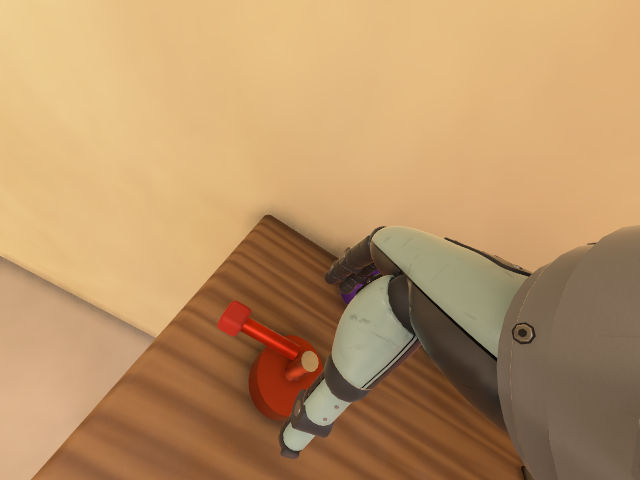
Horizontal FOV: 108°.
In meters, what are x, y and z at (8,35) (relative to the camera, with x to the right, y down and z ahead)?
(-0.412, -0.270, 0.309)

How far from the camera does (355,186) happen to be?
12.02 inches

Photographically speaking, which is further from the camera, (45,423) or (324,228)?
(45,423)

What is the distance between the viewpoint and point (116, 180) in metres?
0.416

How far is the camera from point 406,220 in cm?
31.5

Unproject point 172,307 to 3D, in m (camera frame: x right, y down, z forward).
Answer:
(-0.415, 0.190, 0.658)

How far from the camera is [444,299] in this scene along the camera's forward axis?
2.56 inches

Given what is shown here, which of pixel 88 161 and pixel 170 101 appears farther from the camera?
pixel 88 161

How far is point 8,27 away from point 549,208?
703mm

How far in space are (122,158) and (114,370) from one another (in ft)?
2.376

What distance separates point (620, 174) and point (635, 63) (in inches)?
3.82

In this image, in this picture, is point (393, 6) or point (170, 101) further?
point (170, 101)

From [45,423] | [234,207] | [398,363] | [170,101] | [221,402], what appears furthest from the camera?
[45,423]

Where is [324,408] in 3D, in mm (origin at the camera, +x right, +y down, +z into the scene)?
(2, 76, 105)

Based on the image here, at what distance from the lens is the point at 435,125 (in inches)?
9.58

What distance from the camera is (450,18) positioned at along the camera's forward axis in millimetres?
196

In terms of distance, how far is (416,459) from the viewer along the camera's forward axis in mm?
246

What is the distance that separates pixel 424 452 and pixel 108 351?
95.0 cm

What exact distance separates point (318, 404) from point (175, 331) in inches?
6.55

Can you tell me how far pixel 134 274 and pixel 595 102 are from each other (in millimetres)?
848

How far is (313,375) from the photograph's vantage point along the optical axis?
8.73 inches

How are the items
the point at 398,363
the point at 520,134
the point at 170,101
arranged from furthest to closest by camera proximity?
1. the point at 170,101
2. the point at 520,134
3. the point at 398,363

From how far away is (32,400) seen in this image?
0.623 meters
